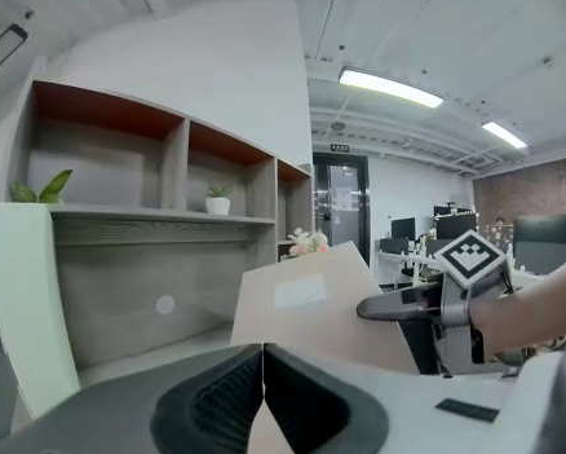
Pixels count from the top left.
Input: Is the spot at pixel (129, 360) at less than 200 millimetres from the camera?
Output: No
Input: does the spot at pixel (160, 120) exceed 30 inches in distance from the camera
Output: No
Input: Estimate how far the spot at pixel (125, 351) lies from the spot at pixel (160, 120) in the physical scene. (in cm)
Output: 55 centimetres
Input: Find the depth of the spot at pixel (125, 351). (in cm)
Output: 32 centimetres
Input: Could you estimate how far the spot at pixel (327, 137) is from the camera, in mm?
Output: 3351 millimetres
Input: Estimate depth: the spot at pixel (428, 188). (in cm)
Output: 396 centimetres
